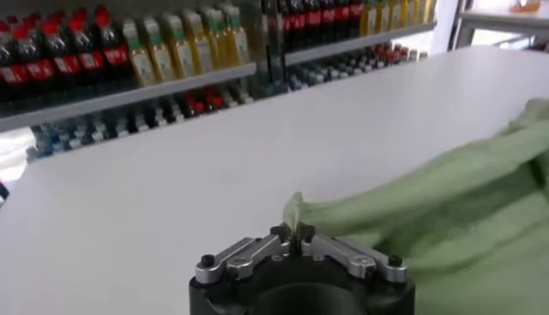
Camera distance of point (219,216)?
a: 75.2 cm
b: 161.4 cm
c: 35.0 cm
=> c: 35.0 cm
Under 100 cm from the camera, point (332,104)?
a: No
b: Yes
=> b: Yes
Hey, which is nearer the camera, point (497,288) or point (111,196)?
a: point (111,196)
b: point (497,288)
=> b: point (497,288)
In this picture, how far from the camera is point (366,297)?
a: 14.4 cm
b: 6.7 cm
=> a: 14.4 cm
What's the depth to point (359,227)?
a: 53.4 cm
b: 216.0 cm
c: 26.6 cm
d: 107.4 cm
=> c: 26.6 cm
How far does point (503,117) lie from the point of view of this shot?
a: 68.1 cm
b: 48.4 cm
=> b: 48.4 cm
